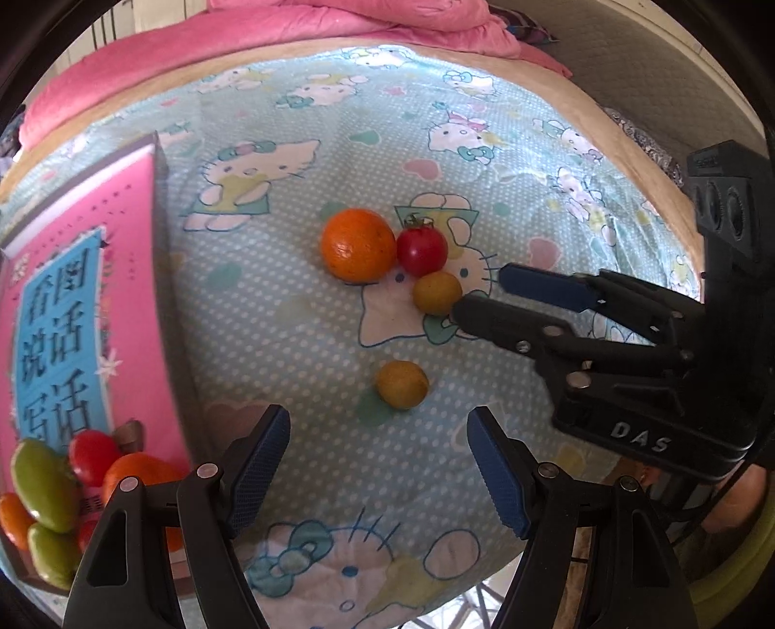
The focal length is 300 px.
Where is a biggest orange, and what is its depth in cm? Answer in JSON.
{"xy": [356, 241], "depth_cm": 14.2}
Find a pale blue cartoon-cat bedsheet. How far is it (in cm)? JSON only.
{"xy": [378, 523], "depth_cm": 11.4}
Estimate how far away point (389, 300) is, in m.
0.16
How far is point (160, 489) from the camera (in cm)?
6.2
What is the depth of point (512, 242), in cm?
19.5
